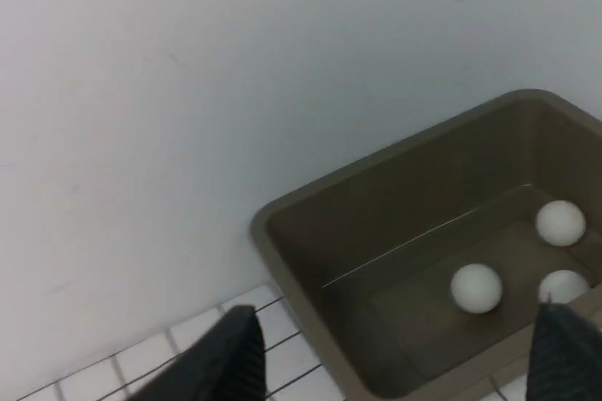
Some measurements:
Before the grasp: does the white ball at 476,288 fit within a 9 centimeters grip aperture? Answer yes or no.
Yes.

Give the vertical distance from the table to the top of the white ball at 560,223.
About 4.2 centimeters.

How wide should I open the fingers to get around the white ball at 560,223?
About 4.0 centimeters.

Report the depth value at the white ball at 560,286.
About 50.5 centimeters.

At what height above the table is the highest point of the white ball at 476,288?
About 4.1 centimeters.

